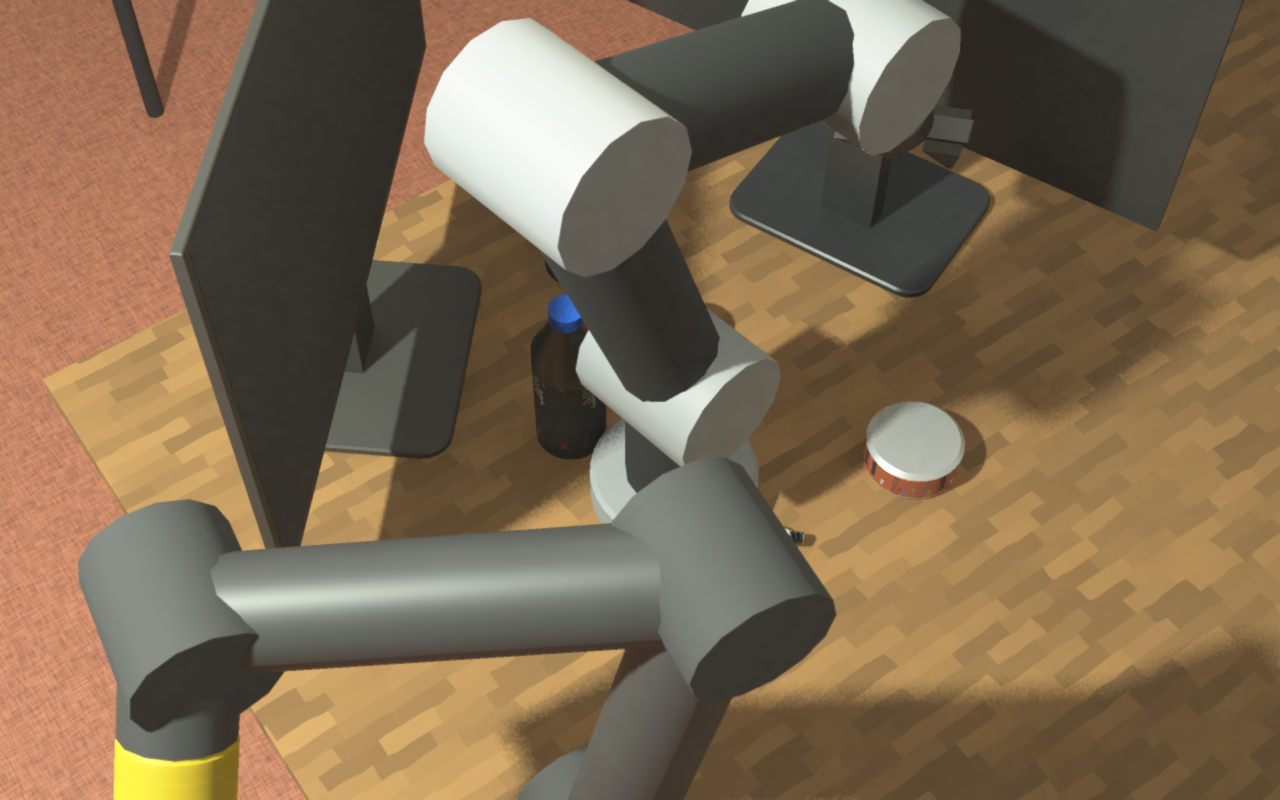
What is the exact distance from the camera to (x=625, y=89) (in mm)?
971

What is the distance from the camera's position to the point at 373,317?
60.97 inches

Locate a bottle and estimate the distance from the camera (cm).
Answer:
(562, 388), 138.4 cm

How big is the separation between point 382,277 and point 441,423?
0.183m

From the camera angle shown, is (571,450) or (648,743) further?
(571,450)

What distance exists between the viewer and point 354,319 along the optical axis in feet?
4.635

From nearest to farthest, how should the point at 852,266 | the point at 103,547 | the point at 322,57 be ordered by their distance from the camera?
1. the point at 103,547
2. the point at 322,57
3. the point at 852,266

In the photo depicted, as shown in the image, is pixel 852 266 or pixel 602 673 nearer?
pixel 602 673

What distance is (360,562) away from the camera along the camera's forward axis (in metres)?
0.879

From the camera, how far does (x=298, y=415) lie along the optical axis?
125.2 centimetres

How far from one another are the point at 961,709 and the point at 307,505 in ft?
1.771

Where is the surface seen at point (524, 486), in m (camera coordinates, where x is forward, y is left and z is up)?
(1.449, 0.100, -0.075)

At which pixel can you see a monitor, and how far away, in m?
(311, 255), 1.253 m

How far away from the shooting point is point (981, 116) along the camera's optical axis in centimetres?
147.5

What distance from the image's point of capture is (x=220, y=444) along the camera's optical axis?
1473mm

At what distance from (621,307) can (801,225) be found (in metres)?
0.546

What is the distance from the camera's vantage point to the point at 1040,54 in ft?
4.563

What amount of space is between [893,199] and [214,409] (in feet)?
2.228

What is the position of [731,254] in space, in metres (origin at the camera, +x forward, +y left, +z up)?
(1.612, -0.088, 0.140)
